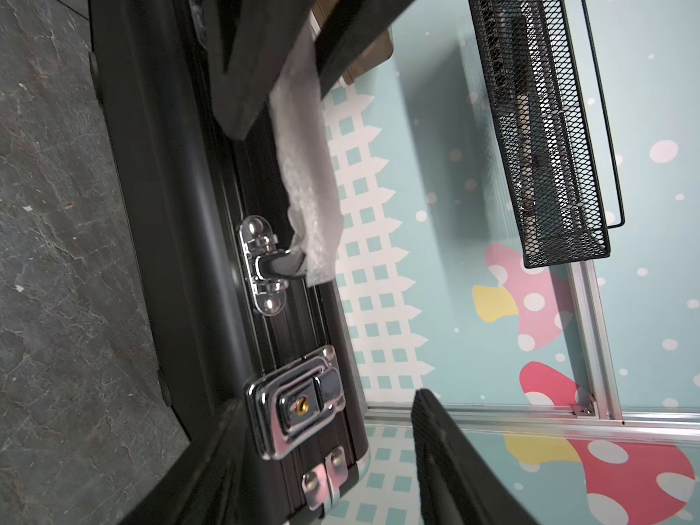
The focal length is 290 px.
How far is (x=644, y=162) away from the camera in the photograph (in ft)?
1.610

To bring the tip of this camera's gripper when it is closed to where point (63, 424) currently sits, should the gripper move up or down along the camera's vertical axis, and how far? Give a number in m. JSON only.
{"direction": "down", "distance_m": 0.058}

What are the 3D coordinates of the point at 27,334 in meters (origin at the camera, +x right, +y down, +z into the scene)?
(-0.218, 0.046, 0.179)

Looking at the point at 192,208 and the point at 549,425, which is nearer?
the point at 192,208

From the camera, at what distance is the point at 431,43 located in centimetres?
54.1

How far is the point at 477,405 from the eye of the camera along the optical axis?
2.122 ft

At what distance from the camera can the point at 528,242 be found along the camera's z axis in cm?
40.6

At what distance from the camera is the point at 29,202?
18.9 cm

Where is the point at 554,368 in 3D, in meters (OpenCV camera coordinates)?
(0.372, 0.181, 0.584)

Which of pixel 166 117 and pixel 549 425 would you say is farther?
pixel 549 425

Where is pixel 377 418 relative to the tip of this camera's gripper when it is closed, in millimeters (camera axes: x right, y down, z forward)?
(69, 288, 602)

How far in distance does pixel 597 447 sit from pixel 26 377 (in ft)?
2.453

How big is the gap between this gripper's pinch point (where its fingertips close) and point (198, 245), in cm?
7.3

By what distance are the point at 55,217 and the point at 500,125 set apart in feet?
1.549

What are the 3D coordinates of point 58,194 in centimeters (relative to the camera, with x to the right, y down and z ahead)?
(-22.6, -4.9, 20.5)

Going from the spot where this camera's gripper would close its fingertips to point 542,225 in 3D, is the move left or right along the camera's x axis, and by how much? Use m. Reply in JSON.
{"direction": "right", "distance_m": 0.249}

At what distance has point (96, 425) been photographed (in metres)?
0.208

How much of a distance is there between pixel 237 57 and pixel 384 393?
0.734 meters

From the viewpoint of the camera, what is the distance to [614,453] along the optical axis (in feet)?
1.704

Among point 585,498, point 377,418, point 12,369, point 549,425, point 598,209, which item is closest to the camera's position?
point 12,369

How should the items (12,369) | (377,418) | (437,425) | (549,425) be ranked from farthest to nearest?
(377,418) > (549,425) > (12,369) > (437,425)

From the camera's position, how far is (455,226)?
591 mm

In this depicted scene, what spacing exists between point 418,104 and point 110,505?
2.147 ft

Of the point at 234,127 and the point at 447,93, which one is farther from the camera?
the point at 447,93

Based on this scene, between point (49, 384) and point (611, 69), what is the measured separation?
76.1cm

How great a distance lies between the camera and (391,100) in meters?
0.580

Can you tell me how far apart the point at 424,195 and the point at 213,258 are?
0.544m
